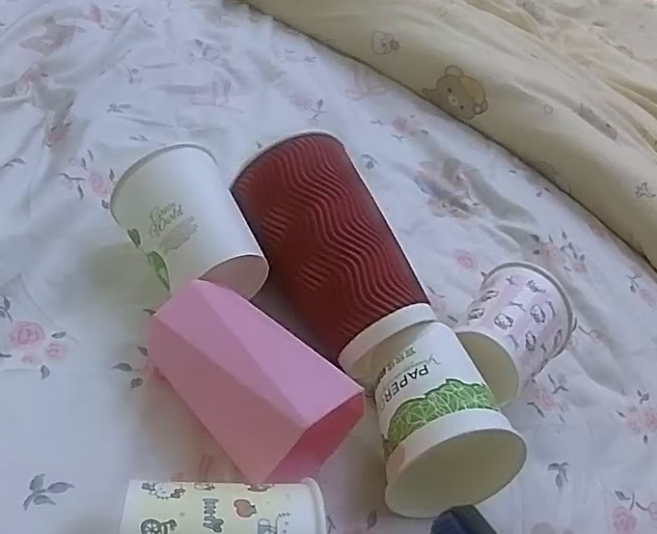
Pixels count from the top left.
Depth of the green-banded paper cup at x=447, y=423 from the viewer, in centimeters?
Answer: Approximately 25.5 centimeters.
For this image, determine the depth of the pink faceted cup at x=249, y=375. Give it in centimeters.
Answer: It's roughly 24.4 centimeters from the lens.
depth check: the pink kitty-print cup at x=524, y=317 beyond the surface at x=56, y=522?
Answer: yes
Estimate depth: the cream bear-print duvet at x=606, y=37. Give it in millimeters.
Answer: Roughly 854 millimeters from the viewpoint.
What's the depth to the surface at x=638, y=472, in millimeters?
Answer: Approximately 352 millimeters.
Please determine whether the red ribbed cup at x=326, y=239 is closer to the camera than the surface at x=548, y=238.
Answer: yes
